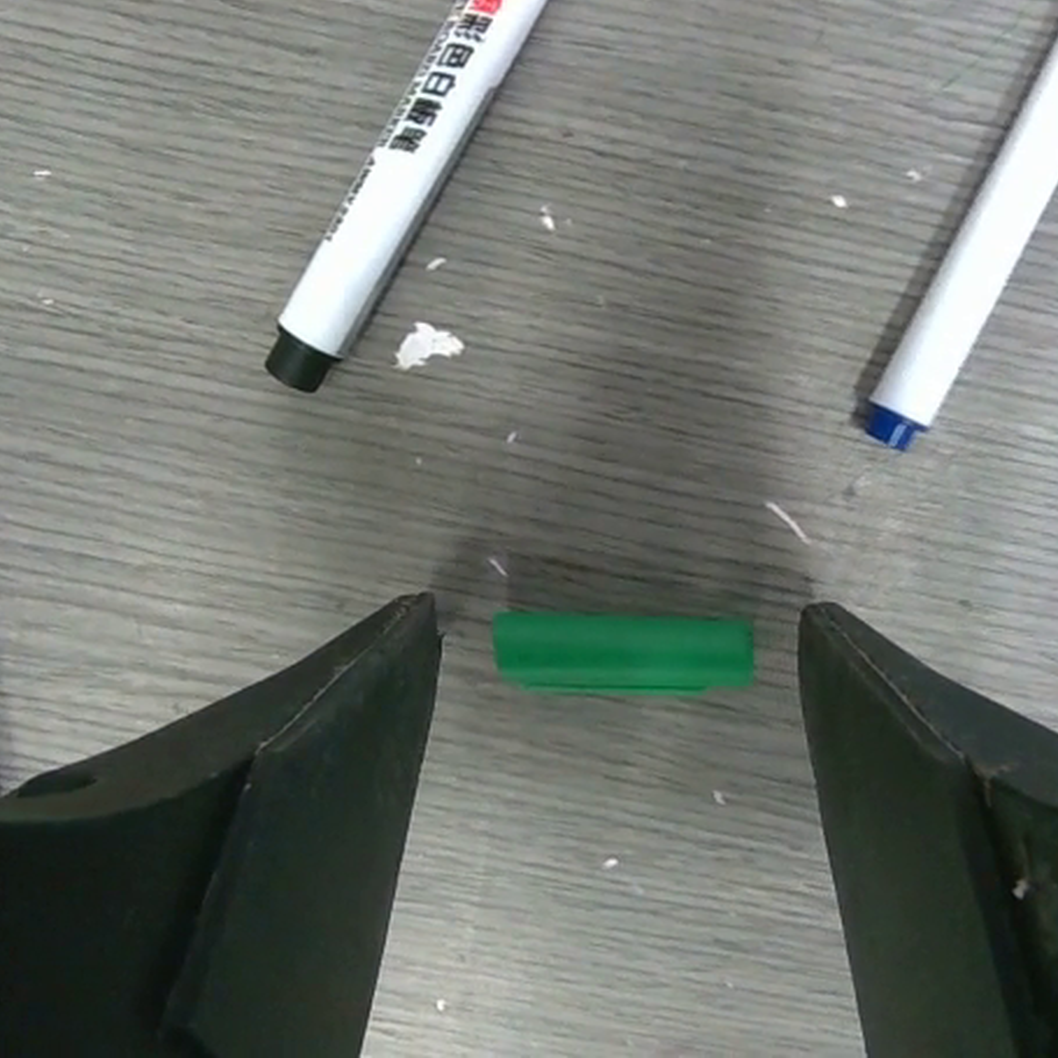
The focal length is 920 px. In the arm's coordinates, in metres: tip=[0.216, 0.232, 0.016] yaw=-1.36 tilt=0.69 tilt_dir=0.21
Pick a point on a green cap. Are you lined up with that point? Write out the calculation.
Green cap: pixel (622, 649)
Going straight down, the gripper lands at: (615, 619)
Error right in the image: about 0.001 m
Error up in the image: about -0.003 m
Image right, in the arm's axes = (cos(yaw), sin(yaw)) = (cos(-1.36), sin(-1.36)) = (0.209, -0.978)
Image up, in the arm's axes = (-sin(yaw), cos(yaw)) = (0.978, 0.209)
Move = error right * image right + error up * image up = 0.001 * (0.209, -0.978) + (-0.003) * (0.978, 0.209) = (-0.003, -0.002) m
Goal = tip + move = (0.216, 0.232) + (-0.003, -0.002) = (0.213, 0.230) m
Length of the move = sqrt((-0.003)^2 + (-0.002)^2) = 0.004 m
Lined up (within 0.02 m)? 0.004 < 0.02, so yes
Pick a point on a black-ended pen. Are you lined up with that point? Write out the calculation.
Black-ended pen: pixel (422, 138)
Going straight down, the gripper lands at: (615, 619)
Error right in the image: about -0.026 m
Error up in the image: about 0.073 m
Image right, in the arm's axes = (cos(yaw), sin(yaw)) = (cos(-1.36), sin(-1.36)) = (0.209, -0.978)
Image up, in the arm's axes = (-sin(yaw), cos(yaw)) = (0.978, 0.209)
Move = error right * image right + error up * image up = -0.026 * (0.209, -0.978) + 0.073 * (0.978, 0.209) = (0.066, 0.041) m
Goal = tip + move = (0.216, 0.232) + (0.066, 0.041) = (0.282, 0.273) m
Length of the move = sqrt(0.066^2 + 0.041^2) = 0.078 m
Lined up (within 0.02 m)? 0.078 >= 0.02, so no
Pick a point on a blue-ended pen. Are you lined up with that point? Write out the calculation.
Blue-ended pen: pixel (1014, 198)
Going straight down, the gripper lands at: (615, 619)
Error right in the image: about 0.059 m
Error up in the image: about 0.065 m
Image right, in the arm's axes = (cos(yaw), sin(yaw)) = (cos(-1.36), sin(-1.36)) = (0.209, -0.978)
Image up, in the arm's axes = (-sin(yaw), cos(yaw)) = (0.978, 0.209)
Move = error right * image right + error up * image up = 0.059 * (0.209, -0.978) + 0.065 * (0.978, 0.209) = (0.076, -0.044) m
Goal = tip + move = (0.216, 0.232) + (0.076, -0.044) = (0.292, 0.188) m
Length of the move = sqrt(0.076^2 + (-0.044)^2) = 0.088 m
Lined up (within 0.02 m)? 0.088 >= 0.02, so no
